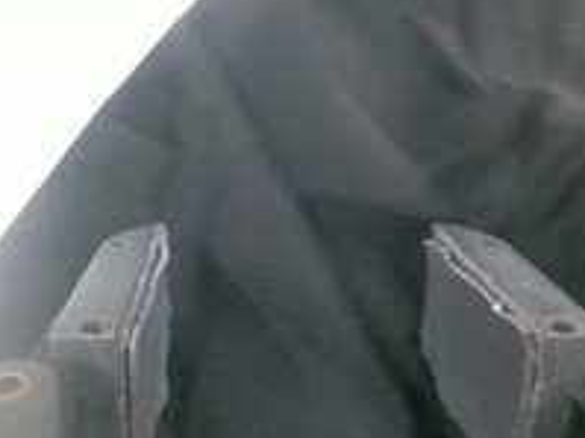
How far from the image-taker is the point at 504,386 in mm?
77

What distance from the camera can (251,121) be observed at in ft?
0.50

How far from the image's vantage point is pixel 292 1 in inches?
6.68

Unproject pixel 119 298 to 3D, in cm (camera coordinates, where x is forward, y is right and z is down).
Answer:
(7.7, -2.1, 1.0)

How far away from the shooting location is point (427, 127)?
0.476 feet

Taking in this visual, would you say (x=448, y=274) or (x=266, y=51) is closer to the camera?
(x=448, y=274)

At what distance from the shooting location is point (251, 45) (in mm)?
163

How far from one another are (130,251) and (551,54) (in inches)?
4.48

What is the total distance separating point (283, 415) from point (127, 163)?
0.07m

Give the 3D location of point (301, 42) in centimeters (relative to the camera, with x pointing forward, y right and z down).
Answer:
(16.2, 0.2, -4.4)

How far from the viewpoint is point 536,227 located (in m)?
0.12

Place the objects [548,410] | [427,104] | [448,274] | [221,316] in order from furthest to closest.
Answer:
[427,104], [221,316], [448,274], [548,410]

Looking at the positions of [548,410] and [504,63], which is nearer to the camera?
[548,410]

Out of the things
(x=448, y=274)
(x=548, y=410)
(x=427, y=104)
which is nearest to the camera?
(x=548, y=410)

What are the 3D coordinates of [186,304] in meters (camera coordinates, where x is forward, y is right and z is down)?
(0.125, -0.021, 0.017)

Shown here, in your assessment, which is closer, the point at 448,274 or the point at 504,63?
the point at 448,274

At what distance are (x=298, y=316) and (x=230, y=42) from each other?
80 mm

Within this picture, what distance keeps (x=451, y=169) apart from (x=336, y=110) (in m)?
0.03

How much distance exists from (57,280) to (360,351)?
6.3cm

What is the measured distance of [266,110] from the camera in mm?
153

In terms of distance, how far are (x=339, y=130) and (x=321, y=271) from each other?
1.39 inches

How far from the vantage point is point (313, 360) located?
0.364 ft

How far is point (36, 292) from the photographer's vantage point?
0.409 feet
